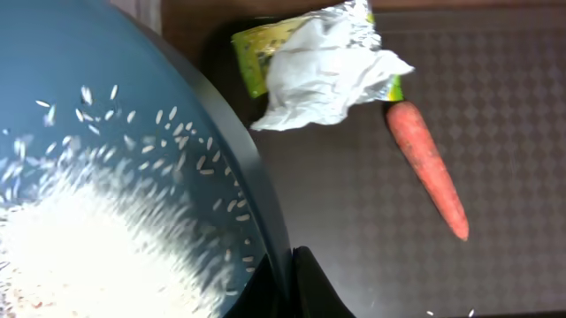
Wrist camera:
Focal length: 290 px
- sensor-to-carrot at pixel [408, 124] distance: 24.5 centimetres
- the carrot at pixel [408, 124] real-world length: 13.6 centimetres
